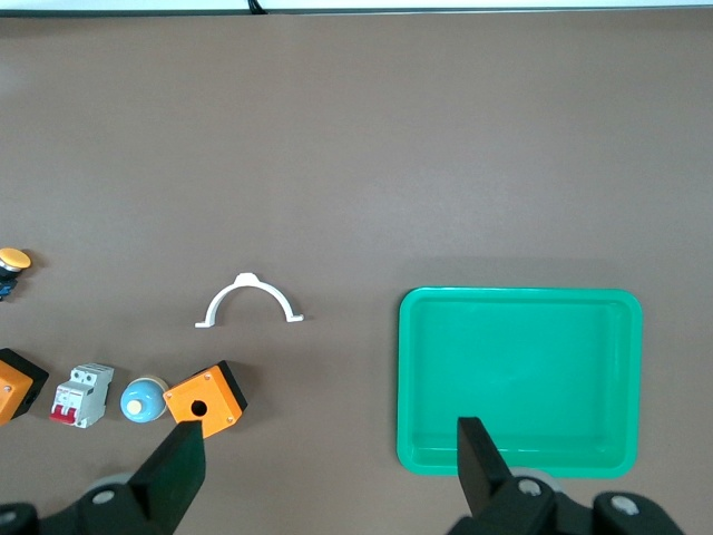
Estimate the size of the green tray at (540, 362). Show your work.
True size ≈ 33.0 cm
Edges: (399, 379), (638, 383)
Size in pixels = √((638 - 399)² + (383 - 379)²) = 239 px
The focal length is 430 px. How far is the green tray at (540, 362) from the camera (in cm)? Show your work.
Depth = focal length × true size / size in pixels = 430 × 33.0 / 239 = 59.4 cm
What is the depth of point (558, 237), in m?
0.606
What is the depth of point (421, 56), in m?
0.599
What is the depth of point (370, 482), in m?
0.626
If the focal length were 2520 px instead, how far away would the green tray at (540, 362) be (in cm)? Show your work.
Depth = focal length × true size / size in pixels = 2520 × 33.0 / 239 = 347.9 cm
